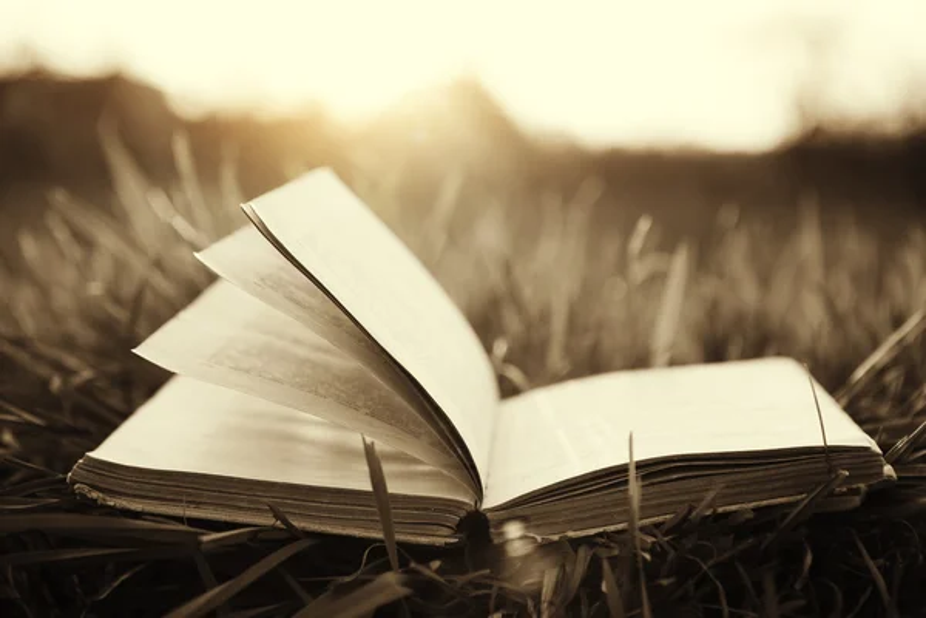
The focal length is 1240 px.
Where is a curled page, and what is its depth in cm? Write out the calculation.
Position in the image: (287, 371)
Opposite edges: (173, 319), (466, 473)
Size in pixels = √((466 − 173)² + (473 − 319)²) = 331 px
Real size ≈ 11.1 cm
Distance = focal length × real size ÷ size in pixels = 1240 × 11.1 ÷ 331 = 41.6 cm
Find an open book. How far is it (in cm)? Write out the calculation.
Position in the image: (428, 405)
Opposite edges: (138, 349), (891, 473)
Size in pixels = √((891 − 138)² + (473 − 349)²) = 763 px
Real size ≈ 25.1 cm
Distance = focal length × real size ÷ size in pixels = 1240 × 25.1 ÷ 763 = 40.8 cm
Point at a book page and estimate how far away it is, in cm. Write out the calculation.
Position in the image: (658, 421)
Opposite edges: (494, 442), (831, 399)
Size in pixels = √((831 − 494)² + (442 − 399)²) = 340 px
Real size ≈ 12.1 cm
Distance = focal length × real size ÷ size in pixels = 1240 × 12.1 ÷ 340 = 44.1 cm
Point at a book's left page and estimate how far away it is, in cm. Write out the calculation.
Position in the image: (261, 468)
Opposite edges: (88, 453), (474, 499)
Size in pixels = √((474 − 88)² + (499 − 453)²) = 389 px
Real size ≈ 12.5 cm
Distance = focal length × real size ÷ size in pixels = 1240 × 12.5 ÷ 389 = 39.8 cm
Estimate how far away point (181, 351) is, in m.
0.41
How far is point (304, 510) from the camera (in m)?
0.40
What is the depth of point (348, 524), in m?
0.39
